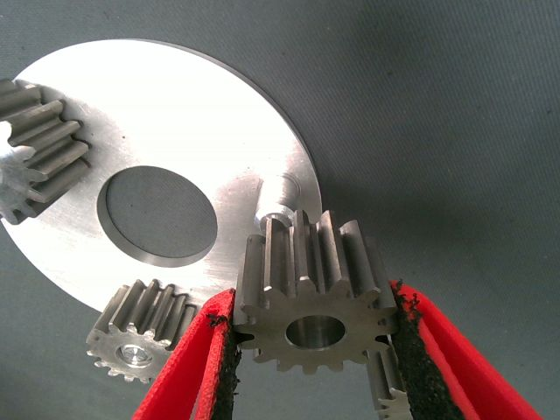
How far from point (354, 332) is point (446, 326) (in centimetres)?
2.2

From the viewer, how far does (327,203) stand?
0.143m

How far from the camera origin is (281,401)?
22.1 cm

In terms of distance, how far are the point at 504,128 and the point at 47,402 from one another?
0.317 m

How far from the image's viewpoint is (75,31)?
0.111 metres

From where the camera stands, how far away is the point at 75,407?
23.4cm

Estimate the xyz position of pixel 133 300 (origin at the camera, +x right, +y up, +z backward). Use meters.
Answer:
(-0.069, -0.043, -0.151)

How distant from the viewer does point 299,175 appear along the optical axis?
0.426 ft

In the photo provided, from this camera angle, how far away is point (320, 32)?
0.366ft

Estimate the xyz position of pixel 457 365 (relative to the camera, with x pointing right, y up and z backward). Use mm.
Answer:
(35, -33, -68)

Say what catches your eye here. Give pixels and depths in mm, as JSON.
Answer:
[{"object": "bare peg", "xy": [282, 195], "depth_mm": 118}, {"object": "smaller gear", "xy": [306, 262], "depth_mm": 76}]

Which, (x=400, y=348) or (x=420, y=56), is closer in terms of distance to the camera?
(x=400, y=348)

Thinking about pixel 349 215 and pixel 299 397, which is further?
pixel 299 397

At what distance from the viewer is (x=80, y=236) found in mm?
148

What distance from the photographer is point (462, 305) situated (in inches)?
6.82

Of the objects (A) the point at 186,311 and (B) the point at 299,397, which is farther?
(B) the point at 299,397

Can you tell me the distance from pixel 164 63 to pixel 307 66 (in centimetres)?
4.8

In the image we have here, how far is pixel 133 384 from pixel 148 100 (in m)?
0.191
